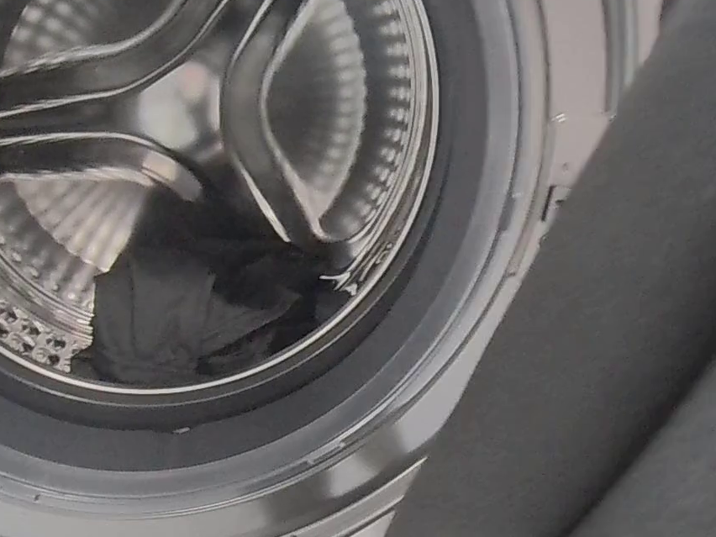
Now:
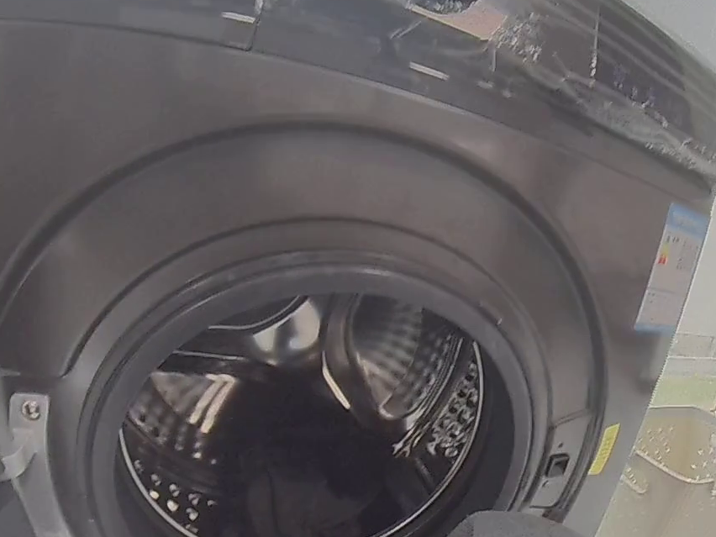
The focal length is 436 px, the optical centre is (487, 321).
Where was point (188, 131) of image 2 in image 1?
out of view
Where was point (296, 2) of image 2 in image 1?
out of view
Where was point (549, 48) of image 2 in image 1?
out of view
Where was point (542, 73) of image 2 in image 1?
out of view
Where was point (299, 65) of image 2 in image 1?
out of view
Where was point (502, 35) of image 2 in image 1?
out of view
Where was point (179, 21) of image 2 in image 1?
out of view
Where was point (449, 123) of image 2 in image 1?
out of view
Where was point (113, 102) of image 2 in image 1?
out of view
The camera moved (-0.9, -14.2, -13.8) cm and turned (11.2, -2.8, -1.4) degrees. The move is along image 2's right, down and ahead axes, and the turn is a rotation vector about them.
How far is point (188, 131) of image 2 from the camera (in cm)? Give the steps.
Match in image 1: out of view, so can't triangulate
Depth by eye ≈ 16.3 cm
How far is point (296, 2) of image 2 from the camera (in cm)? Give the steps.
Match in image 1: out of view, so can't triangulate
Depth by eye ≈ 15.9 cm
